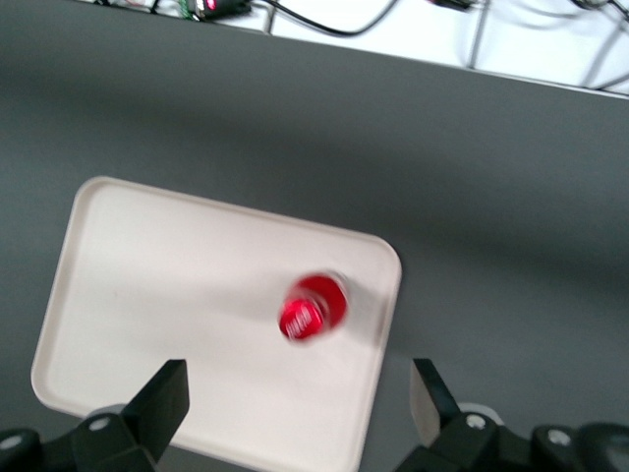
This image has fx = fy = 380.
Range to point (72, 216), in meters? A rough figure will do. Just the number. 0.44
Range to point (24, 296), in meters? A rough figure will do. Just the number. 0.45
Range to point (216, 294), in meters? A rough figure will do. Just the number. 0.43
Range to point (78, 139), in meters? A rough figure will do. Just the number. 0.45
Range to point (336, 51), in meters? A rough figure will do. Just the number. 0.43
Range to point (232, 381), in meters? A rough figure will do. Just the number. 0.42
